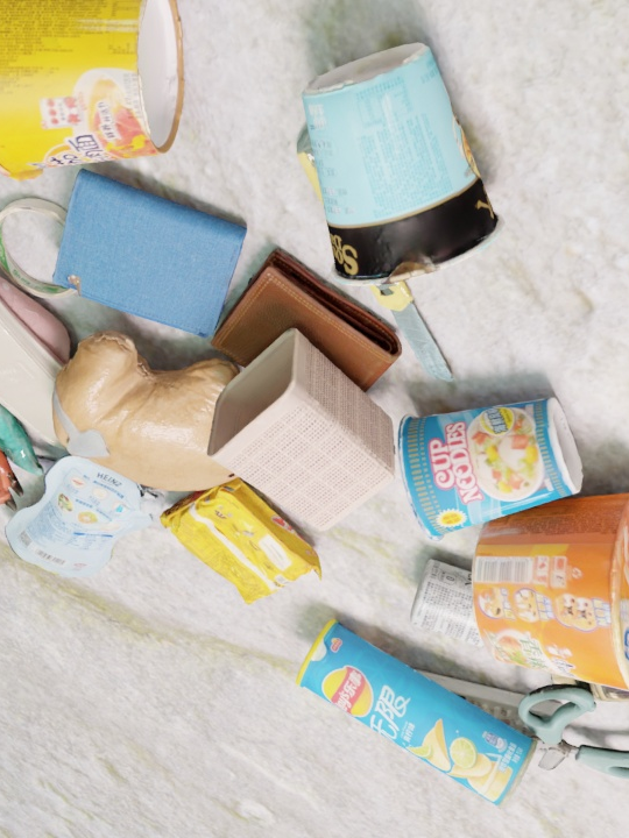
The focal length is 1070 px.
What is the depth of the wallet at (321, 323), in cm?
81.0
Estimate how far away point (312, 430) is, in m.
0.735
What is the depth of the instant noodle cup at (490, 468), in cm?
77.9
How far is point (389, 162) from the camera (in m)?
0.599
